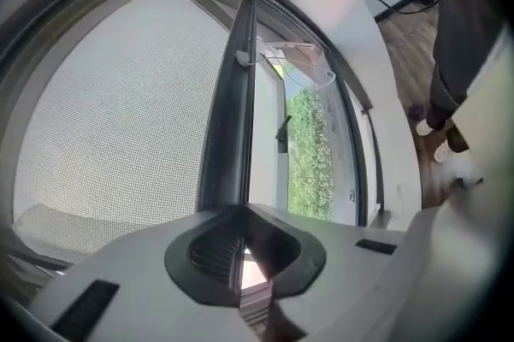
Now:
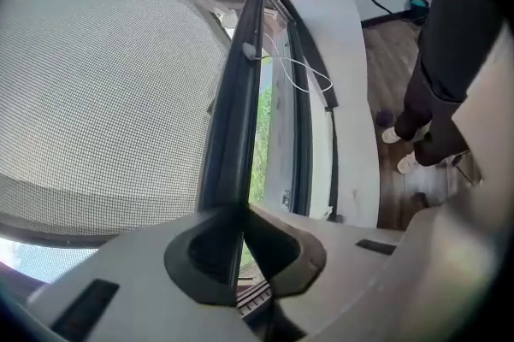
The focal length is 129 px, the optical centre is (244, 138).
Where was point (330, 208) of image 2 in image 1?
[378, 205]
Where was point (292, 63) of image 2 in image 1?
[339, 93]
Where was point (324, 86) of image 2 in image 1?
[358, 93]
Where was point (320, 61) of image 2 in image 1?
[352, 74]
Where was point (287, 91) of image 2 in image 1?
[340, 116]
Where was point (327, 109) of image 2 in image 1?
[363, 111]
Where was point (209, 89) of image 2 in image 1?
[273, 118]
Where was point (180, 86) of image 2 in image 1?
[258, 122]
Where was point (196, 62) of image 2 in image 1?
[261, 100]
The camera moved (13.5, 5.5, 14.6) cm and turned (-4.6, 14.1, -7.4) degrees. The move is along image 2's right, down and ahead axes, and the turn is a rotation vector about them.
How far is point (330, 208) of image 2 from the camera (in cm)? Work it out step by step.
Match in image 1: (378, 205)
Lens distortion: too large to triangulate
Depth: about 74.6 cm
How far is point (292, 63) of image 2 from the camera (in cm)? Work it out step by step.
Match in image 1: (339, 93)
Lens distortion: too large to triangulate
Depth: about 34.0 cm
